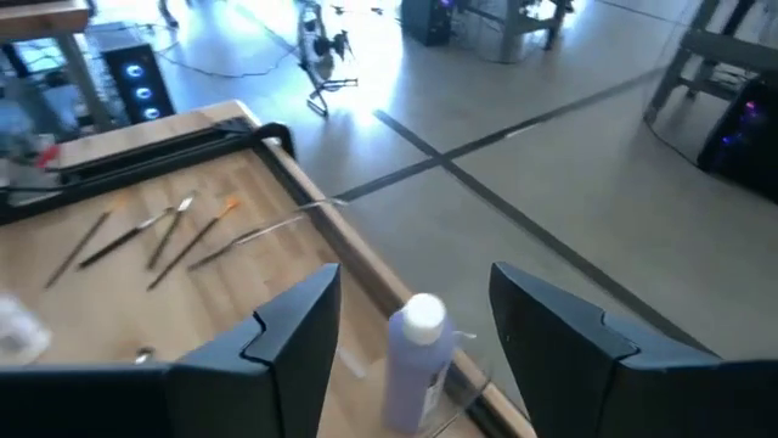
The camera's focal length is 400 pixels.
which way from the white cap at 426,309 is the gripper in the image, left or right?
left

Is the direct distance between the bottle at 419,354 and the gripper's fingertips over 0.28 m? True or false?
false

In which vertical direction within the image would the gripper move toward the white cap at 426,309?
down

